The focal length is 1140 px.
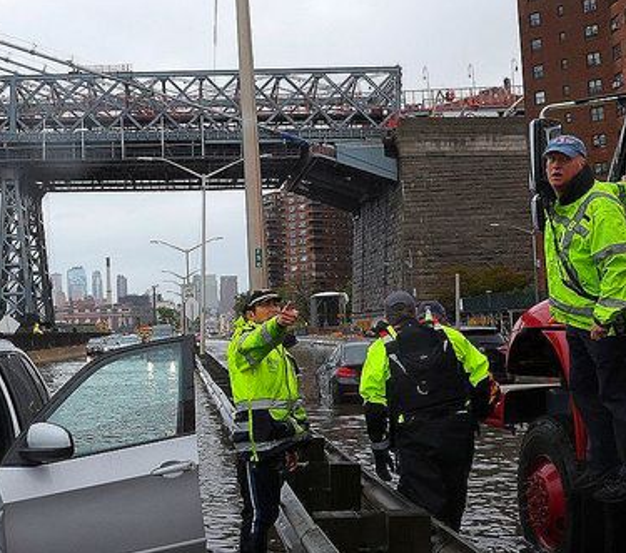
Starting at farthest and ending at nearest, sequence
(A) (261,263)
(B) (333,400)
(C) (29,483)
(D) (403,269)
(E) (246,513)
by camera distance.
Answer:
(D) (403,269) → (B) (333,400) → (A) (261,263) → (E) (246,513) → (C) (29,483)

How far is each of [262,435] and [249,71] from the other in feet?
35.1

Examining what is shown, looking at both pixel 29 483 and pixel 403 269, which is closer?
pixel 29 483

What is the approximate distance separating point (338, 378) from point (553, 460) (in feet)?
47.4

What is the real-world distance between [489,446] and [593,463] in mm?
9892

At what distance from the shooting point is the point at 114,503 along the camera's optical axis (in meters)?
5.86

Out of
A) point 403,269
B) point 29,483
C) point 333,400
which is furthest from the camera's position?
point 403,269

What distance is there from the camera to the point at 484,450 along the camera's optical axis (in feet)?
52.3

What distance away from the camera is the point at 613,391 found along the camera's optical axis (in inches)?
246

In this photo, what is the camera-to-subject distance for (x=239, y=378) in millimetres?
7619

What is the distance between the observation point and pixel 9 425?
6447mm

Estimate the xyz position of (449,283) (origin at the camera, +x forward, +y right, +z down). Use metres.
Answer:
(80.28, 9.56, 0.45)

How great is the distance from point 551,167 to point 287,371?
7.58 ft

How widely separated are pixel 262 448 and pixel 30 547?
2.13 m

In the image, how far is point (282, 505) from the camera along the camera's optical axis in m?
8.69

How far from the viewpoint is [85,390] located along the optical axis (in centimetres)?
622

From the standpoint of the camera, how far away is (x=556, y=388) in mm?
8479

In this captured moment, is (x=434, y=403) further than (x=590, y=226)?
Yes

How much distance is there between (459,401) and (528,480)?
1.01 m

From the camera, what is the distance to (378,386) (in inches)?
314

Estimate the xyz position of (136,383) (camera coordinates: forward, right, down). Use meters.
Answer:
(6.40, -0.99, 0.60)

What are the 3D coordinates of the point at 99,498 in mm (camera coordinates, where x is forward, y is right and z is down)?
(5797, -1081, 1121)

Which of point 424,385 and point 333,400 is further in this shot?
point 333,400
